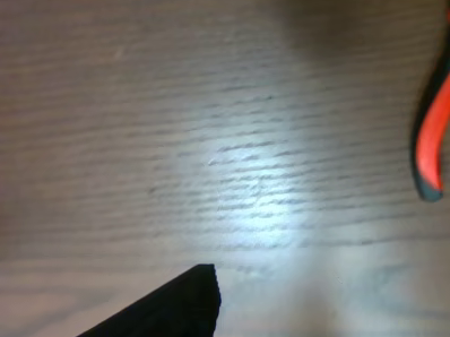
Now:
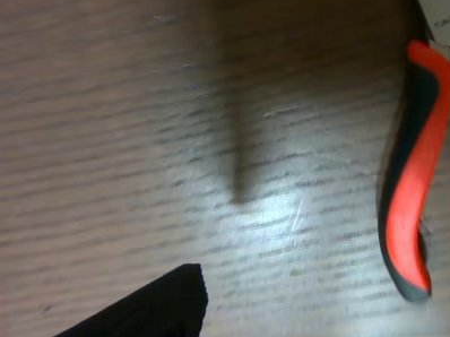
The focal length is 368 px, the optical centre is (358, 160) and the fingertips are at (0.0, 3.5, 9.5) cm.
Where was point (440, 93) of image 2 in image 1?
out of view
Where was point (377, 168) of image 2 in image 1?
[414, 99]
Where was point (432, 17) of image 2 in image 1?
out of view
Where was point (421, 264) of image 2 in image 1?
[437, 173]
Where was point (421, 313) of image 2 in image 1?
[430, 218]
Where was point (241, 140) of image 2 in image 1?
[320, 69]
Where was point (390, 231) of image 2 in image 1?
[421, 142]
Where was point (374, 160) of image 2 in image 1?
[413, 93]
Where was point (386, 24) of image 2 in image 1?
out of view
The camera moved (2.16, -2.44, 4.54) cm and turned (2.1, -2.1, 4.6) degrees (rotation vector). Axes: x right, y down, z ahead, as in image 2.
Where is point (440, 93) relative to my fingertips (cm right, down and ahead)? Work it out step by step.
In image 1: out of view, so can't triangulate
Depth by eye ≈ 9.0 cm
Right of the camera = (x - centre x) × depth / focal length = (440 - 358) × 9.0 / 368 = 2.0 cm
Down from the camera = (y - centre y) × depth / focal length = (93 - 160) × 9.0 / 368 = -1.6 cm
Offset = (right, down, depth) - fingertips = (2.0, -1.6, 9.0) - (0.0, 3.5, 9.5) = (2.0, -5.1, -0.5) cm
If I closed now, would that point be between the fingertips? no
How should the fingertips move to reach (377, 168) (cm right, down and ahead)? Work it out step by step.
In image 1: (414, 99)
Lens distortion: small
Without the rotation = (414, 99) rotated by (-2.1, 2.1, -4.6) degrees = (423, 108)
Parallax in y = 108 - 168 = -60 px
Pixels from centre = 108 - 160 = -52 px
Depth = (focal length × move down - pixels from centre × move ahead) / parallax = (368 × (-2.44) - (-52) × 4.54) / (-60) = (-897.92 - (-236.08)) / (-60) = -661.84 / (-60) = 11.0 cm
Right of the camera = (x - centre x) × depth / focal length = (377 - 358) × 11.0 / 368 = 0.6 cm
Down from the camera = (y - centre y) × depth / focal length = (168 - 160) × 11.0 / 368 = 0.2 cm
Offset = (right, down, depth) - fingertips = (0.6, 0.2, 11.0) - (0.0, 3.5, 9.5) = (0.6, -3.3, 1.5) cm
If I closed now, would that point be between the fingertips? no
